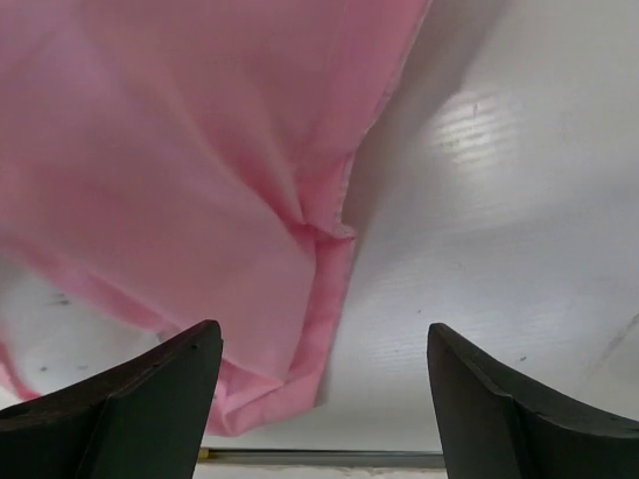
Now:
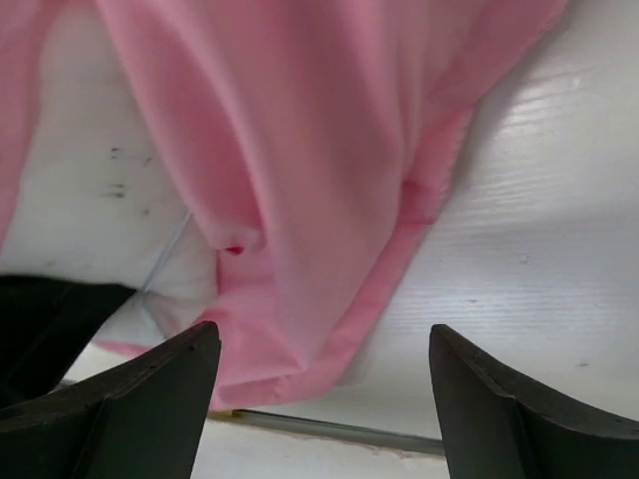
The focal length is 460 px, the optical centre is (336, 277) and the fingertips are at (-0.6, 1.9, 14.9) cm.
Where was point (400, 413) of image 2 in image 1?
[362, 433]
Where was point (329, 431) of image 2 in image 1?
[301, 459]
